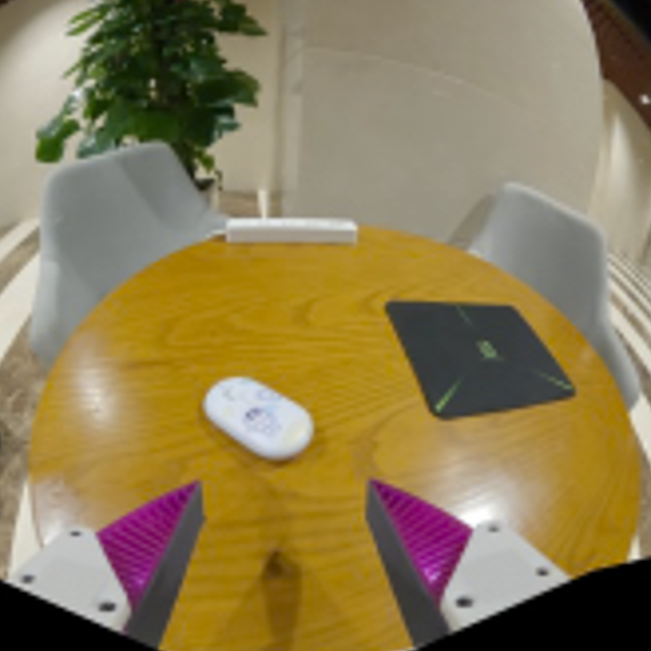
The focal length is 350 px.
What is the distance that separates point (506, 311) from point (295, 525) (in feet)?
1.513

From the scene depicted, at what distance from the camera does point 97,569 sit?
6.3 centimetres

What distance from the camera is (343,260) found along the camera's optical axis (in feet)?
1.902

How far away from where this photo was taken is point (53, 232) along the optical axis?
77.5 cm

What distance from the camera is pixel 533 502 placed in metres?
0.257

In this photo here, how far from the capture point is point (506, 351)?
43.0 cm

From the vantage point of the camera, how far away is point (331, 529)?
0.762ft

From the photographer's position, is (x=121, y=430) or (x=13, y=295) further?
(x=13, y=295)

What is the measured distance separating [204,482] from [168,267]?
37.9 cm

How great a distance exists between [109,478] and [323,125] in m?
1.010

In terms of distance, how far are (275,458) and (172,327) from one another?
0.225 meters

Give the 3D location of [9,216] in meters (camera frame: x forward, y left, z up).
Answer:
(2.639, 3.658, 1.451)

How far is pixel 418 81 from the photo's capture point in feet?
2.806

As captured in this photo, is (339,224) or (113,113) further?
(113,113)

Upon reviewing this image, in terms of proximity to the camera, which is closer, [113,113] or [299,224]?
[299,224]

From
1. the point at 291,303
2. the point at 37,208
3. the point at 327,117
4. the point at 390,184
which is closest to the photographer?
the point at 291,303

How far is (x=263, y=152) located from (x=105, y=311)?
10.258ft

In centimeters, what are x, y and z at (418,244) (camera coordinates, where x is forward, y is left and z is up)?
(68.1, -19.2, 16.7)

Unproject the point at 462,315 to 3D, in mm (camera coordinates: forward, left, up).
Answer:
(485, -202, 18)

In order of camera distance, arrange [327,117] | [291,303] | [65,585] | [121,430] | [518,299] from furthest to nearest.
[327,117]
[518,299]
[291,303]
[121,430]
[65,585]

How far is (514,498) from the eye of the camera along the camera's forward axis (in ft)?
0.856

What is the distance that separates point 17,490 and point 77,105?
1.678 m

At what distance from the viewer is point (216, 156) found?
2987 millimetres
